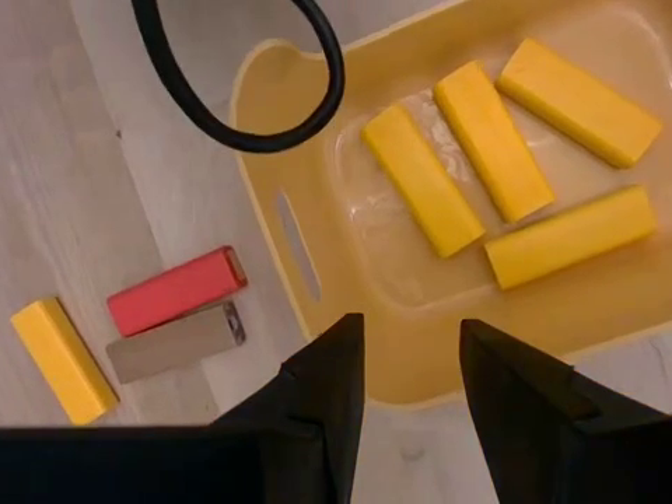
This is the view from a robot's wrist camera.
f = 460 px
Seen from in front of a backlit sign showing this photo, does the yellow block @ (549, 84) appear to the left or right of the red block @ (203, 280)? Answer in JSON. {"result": "right"}
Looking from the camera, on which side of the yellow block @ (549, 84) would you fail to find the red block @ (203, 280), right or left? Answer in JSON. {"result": "right"}
